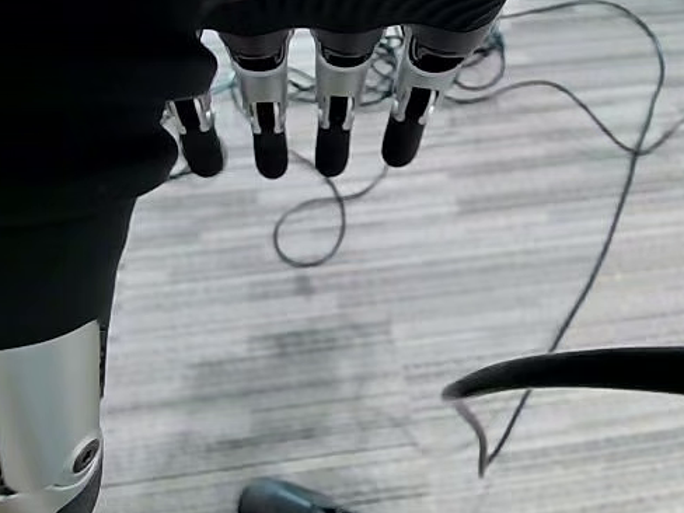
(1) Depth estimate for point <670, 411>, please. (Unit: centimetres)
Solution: 63.3 centimetres.
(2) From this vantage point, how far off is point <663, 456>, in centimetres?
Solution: 60.7 centimetres.
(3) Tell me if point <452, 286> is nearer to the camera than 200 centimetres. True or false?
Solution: True.
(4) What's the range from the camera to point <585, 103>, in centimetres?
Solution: 89.3 centimetres.
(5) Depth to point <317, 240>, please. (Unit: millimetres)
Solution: 723 millimetres.
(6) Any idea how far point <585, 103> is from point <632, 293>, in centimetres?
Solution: 40.0 centimetres.
